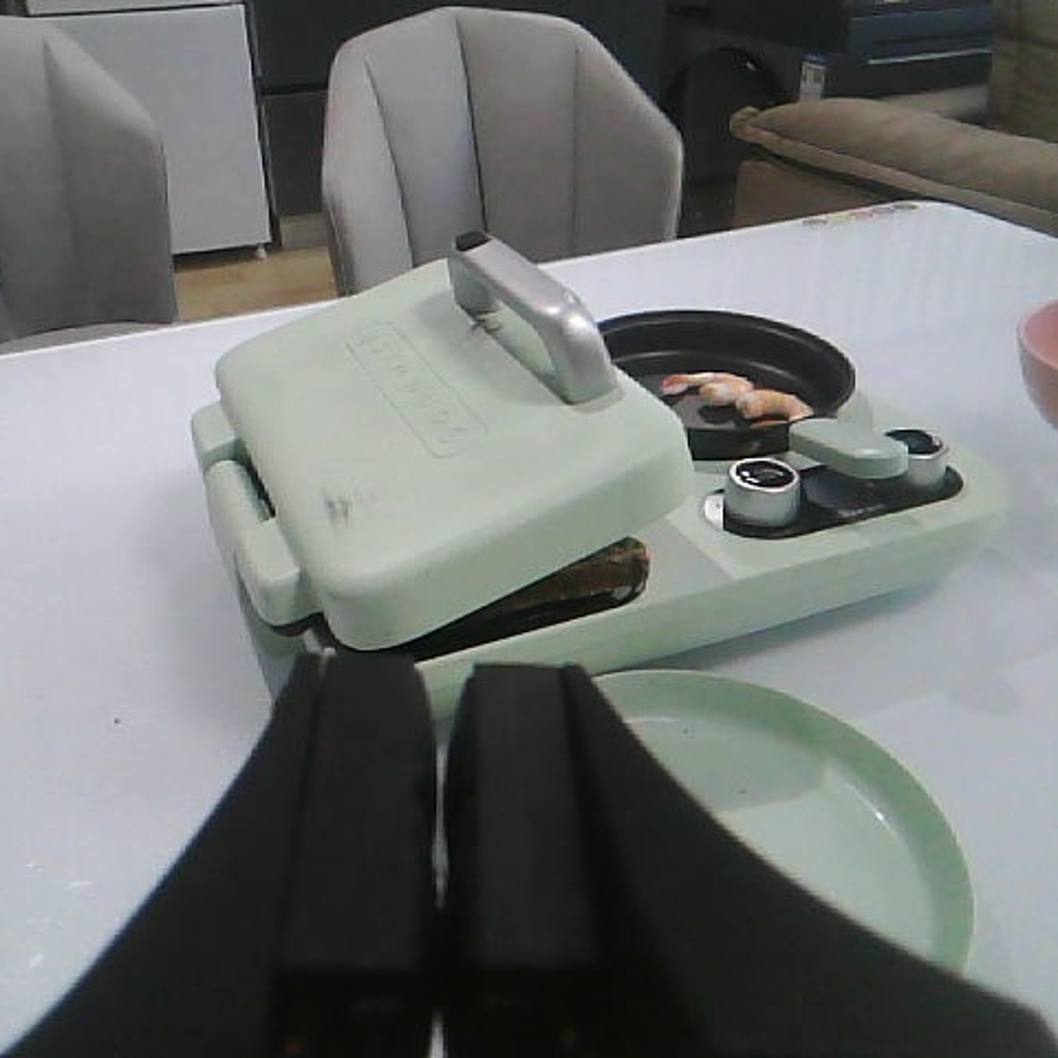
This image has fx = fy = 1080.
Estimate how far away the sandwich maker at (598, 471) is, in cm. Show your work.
Real size ≈ 17.6 cm
Endpoints: (541, 269), (650, 657)
Size in the image = sqrt((650 - 541)^2 + (657 - 269)^2) = 403 px
Depth = focal length * real size / size in the image = 1080 * 17.6 / 403 = 47.2 cm
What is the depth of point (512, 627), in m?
0.440
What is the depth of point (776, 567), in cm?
47.1
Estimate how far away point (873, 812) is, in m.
0.414
